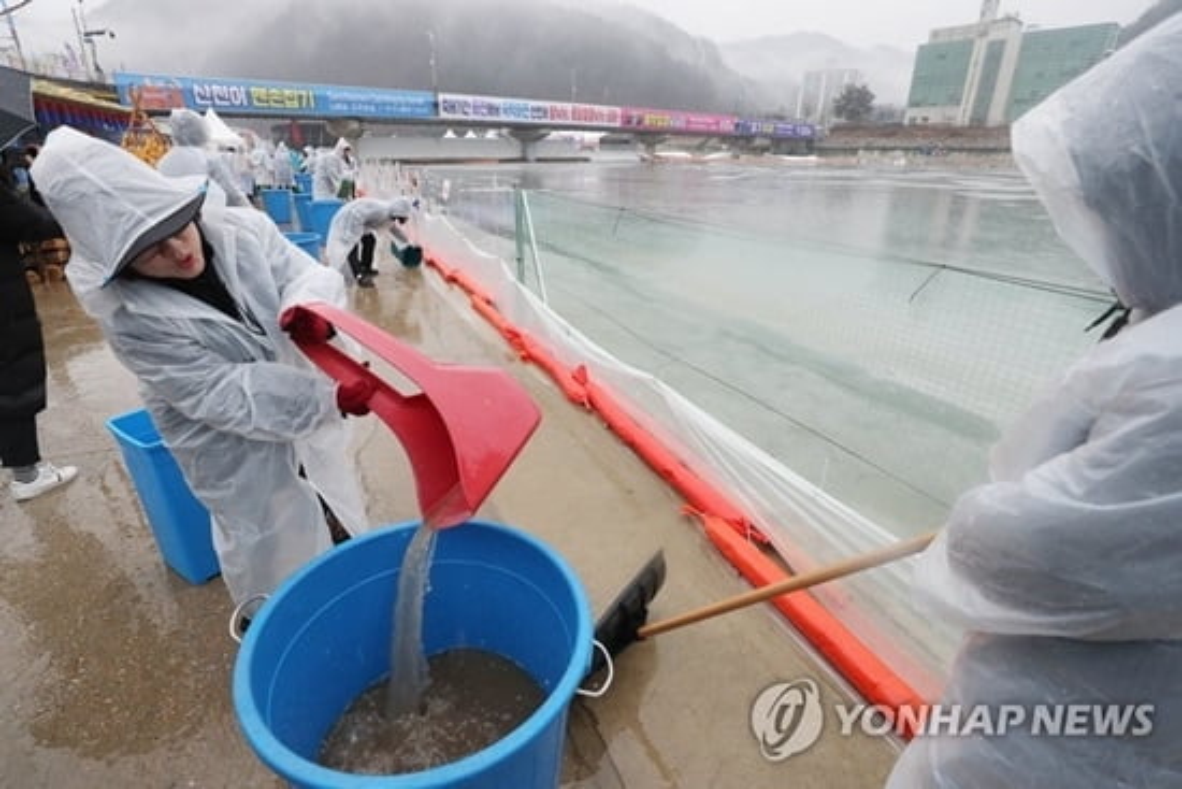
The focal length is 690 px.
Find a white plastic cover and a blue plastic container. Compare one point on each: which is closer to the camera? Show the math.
White plastic cover: pixel (215, 360), depth ≈ 156.4 cm
Blue plastic container: pixel (166, 499), depth ≈ 197.0 cm
Compare the depths: 156.4 < 197.0
Closer: white plastic cover
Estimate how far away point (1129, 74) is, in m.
0.866
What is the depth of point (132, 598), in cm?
207.6
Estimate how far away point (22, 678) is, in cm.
182.2
